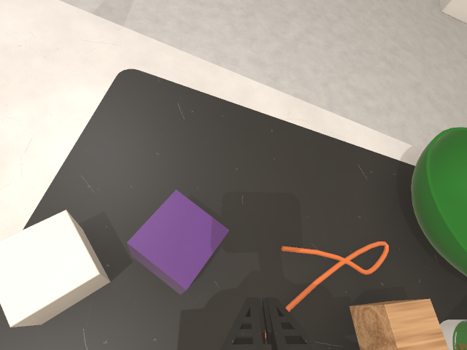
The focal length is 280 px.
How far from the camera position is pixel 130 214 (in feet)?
0.66

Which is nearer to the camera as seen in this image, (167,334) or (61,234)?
(61,234)

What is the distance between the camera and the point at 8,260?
136mm

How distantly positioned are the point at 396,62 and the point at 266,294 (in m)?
1.83

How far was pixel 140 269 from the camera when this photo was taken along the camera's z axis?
18.6 centimetres

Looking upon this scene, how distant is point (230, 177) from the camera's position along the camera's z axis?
23.5cm

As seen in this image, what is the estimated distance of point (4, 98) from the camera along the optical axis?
8.54 inches

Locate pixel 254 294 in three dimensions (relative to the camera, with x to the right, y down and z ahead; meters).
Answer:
(0.015, 0.086, 0.197)

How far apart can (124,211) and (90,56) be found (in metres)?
0.16

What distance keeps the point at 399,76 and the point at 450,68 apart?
0.48 m

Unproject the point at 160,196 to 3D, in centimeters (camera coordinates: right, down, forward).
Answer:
(-5.6, 1.7, 21.2)

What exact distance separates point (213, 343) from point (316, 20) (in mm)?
1788

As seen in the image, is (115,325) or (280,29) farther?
(280,29)

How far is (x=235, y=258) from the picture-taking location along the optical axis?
0.675 feet

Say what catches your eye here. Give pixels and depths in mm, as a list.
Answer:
- block (46,270): 138 mm
- cube (176,241): 159 mm

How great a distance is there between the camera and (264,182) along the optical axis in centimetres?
24.1

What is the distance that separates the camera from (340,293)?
0.21 m

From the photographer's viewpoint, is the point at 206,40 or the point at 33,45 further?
the point at 206,40
